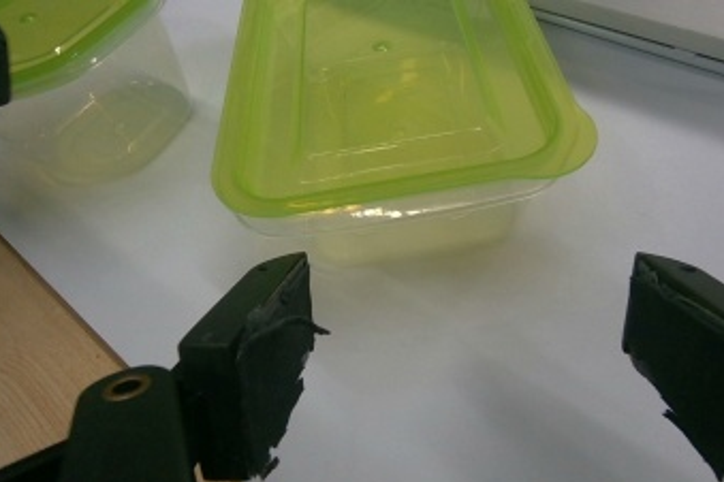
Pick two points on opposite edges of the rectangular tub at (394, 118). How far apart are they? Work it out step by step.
Physical size ≈ 11.7 cm
Edge pixels: (221, 132), (596, 132)
Size in pixels = 596 − 221 = 375 px
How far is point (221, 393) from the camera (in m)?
0.067
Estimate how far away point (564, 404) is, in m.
0.143
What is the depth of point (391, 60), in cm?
23.2
